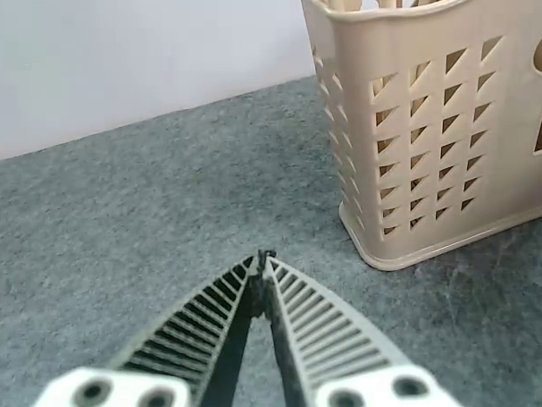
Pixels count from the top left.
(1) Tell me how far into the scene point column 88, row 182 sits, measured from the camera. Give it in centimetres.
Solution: 40.8 cm
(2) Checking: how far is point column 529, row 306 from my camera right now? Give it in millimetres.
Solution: 213 mm
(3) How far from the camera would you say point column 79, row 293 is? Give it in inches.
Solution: 11.9 in
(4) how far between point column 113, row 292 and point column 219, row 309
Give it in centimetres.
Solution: 21.9 cm
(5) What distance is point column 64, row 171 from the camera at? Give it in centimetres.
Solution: 43.5 cm
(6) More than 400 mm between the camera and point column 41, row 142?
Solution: yes
